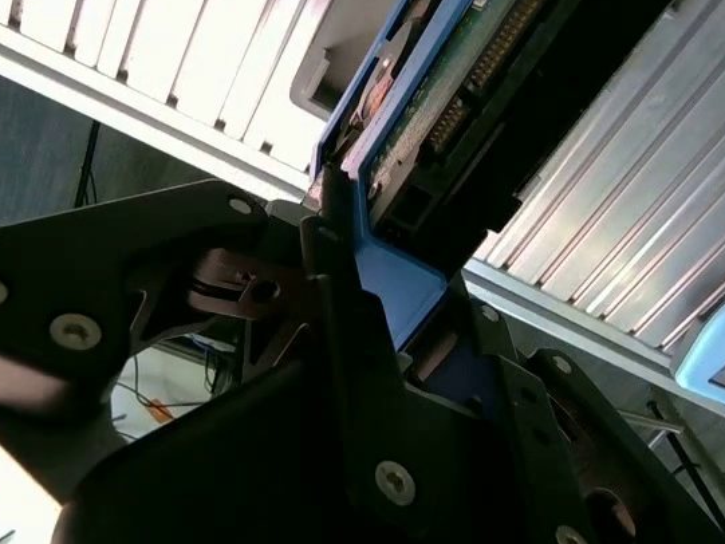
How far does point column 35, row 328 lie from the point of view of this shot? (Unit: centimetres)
Roughly 6.5 centimetres.
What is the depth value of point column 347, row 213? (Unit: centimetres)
Roughly 13.3 centimetres.
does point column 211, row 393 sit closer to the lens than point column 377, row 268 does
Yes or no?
No.
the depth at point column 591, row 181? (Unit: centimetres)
Roughly 44.9 centimetres.
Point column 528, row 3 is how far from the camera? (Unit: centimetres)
Roughly 10.4 centimetres.
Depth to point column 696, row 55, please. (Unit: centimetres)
Roughly 40.1 centimetres.
